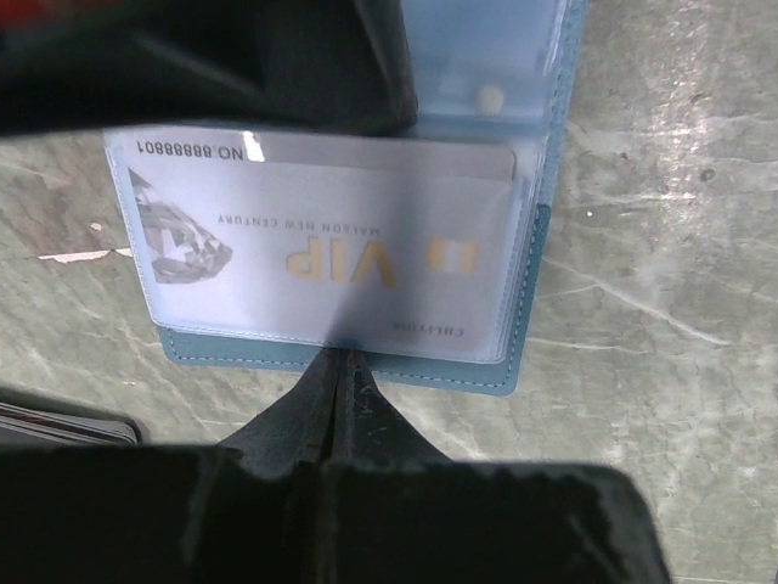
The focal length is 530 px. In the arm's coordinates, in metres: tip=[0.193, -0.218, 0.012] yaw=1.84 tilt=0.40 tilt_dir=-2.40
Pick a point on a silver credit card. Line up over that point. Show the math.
Silver credit card: at (319, 240)
Spot straight below the gripper: (348, 346)
Offset right in the image ≈ -0.004 m
Offset up in the image ≈ 0.038 m
Image right, in the arm's axes = (cos(yaw), sin(yaw)) = (cos(1.84), sin(1.84)) = (-0.266, 0.964)
Image up, in the arm's axes = (-sin(yaw), cos(yaw)) = (-0.964, -0.266)
Move = offset right × image right + offset up × image up = -0.004 × (-0.266, 0.964) + 0.038 × (-0.964, -0.266) = (-0.036, -0.014) m
Goal = tip + move = (0.193, -0.218) + (-0.036, -0.014) = (0.157, -0.232) m
Distance to move = √((-0.036)² + (-0.014)²) = 0.039 m
Lined up already (within 0.02 m)? 0.039 ≥ 0.02, so no
